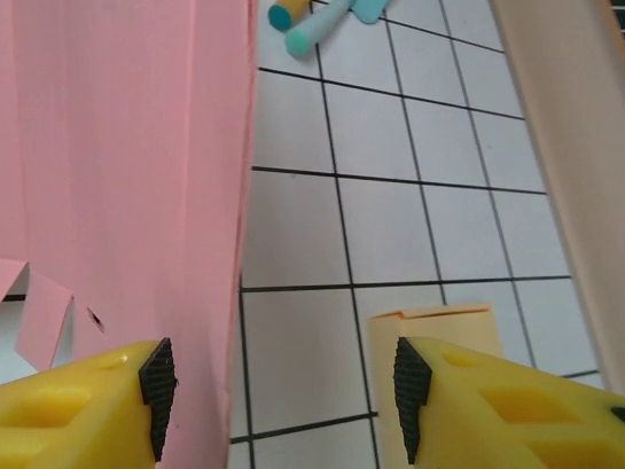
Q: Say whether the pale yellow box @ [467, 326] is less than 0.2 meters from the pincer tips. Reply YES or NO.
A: NO
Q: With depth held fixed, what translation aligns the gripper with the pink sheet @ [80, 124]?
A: left 0.076 meters, up 0.021 meters
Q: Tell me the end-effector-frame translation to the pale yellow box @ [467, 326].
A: right 0.153 meters, down 0.184 meters, forward 0.214 meters
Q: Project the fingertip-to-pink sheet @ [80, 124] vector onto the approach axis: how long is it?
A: 0.098 meters
